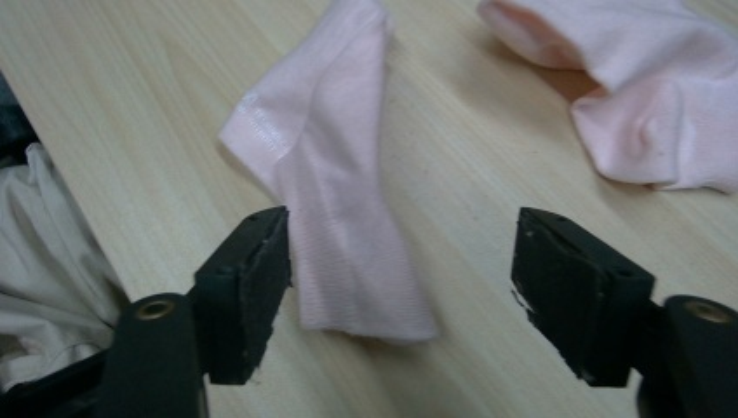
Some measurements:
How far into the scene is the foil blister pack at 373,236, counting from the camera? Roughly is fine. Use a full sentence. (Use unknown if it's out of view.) unknown
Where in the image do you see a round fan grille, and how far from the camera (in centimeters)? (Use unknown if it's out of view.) unknown
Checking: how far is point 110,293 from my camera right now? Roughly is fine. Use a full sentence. From the lens, point 110,293 is about 20 cm away.
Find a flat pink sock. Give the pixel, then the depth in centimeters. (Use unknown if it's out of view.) 336,183, 15 cm
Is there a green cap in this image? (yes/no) No.
